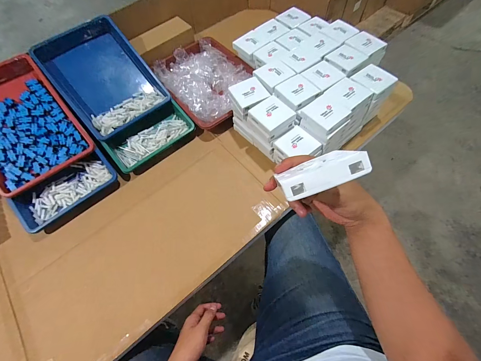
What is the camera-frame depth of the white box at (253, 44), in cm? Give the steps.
Opposite edges: (237, 55), (259, 34)
Real size parallel to the image plane ≈ 9.6 cm
Size in the image = √((259 - 237)² + (55 - 34)²) = 30 px
Focal length ≈ 240 px
Distance = focal length × real size / size in the image = 240 × 9.6 / 30 = 76.8 cm
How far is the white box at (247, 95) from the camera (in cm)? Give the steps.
Opposite edges: (232, 102), (260, 81)
Real size parallel to the image plane ≈ 9.0 cm
Size in the image = √((260 - 232)² + (102 - 81)²) = 35 px
Distance = focal length × real size / size in the image = 240 × 9.0 / 35 = 61.7 cm
